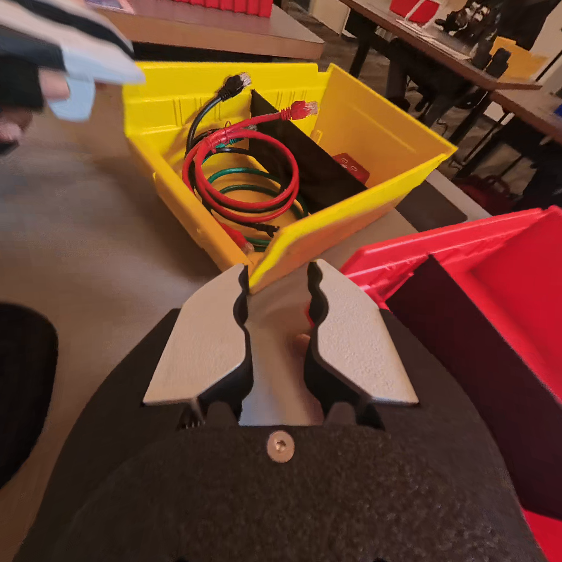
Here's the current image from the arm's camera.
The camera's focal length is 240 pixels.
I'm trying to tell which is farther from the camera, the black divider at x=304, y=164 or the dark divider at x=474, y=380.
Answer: the black divider
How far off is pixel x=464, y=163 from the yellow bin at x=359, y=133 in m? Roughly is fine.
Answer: ~2.72 metres
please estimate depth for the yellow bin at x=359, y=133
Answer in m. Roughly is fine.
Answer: ~0.34 metres
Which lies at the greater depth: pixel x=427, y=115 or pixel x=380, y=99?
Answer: pixel x=427, y=115
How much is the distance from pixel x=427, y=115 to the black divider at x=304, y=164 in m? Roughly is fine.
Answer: ~2.23 metres
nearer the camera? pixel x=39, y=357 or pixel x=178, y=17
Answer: pixel x=39, y=357
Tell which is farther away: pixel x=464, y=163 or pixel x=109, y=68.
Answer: pixel x=464, y=163
